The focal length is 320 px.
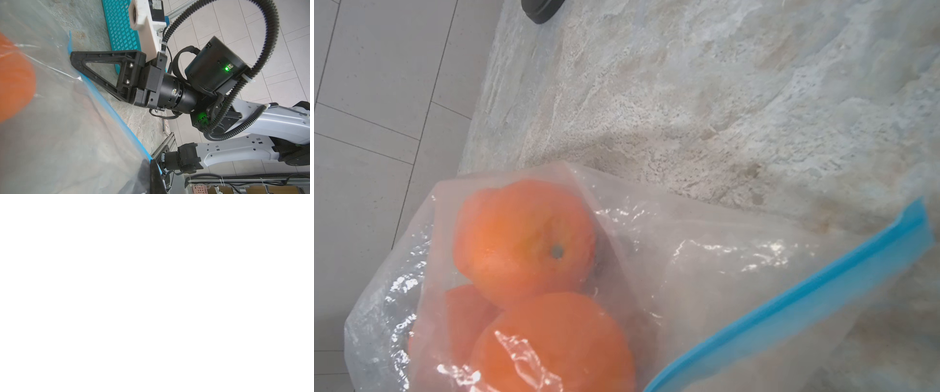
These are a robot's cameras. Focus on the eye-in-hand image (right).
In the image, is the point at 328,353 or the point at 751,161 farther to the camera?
the point at 328,353

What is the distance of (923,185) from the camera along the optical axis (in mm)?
111

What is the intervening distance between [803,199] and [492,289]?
0.149m

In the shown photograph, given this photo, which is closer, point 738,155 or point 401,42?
point 738,155

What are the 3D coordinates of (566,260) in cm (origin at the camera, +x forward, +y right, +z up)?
(17.1, -3.2, -3.3)

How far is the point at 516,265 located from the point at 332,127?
502 millimetres

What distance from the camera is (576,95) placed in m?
0.302

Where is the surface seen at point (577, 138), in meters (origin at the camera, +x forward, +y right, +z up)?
(0.284, -0.042, 0.043)

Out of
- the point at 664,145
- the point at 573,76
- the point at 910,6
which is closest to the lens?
the point at 910,6

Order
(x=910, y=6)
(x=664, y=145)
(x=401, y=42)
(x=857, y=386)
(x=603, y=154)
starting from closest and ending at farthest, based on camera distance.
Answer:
(x=857, y=386)
(x=910, y=6)
(x=664, y=145)
(x=603, y=154)
(x=401, y=42)

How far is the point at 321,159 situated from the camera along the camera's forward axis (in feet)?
1.567

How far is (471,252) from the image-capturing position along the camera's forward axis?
16.4 cm

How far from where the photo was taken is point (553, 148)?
1.021 feet

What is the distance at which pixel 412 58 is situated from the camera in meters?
0.530

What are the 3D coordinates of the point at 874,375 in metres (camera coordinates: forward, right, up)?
(0.103, 0.084, -0.057)

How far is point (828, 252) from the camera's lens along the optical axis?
0.407 ft

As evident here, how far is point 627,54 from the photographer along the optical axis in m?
0.260

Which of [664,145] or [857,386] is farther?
[664,145]

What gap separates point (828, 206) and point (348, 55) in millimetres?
617

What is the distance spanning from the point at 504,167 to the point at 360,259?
336 millimetres

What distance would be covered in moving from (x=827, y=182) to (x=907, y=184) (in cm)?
2.5

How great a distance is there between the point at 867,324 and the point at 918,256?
2.6 centimetres

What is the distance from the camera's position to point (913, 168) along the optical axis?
0.374 feet
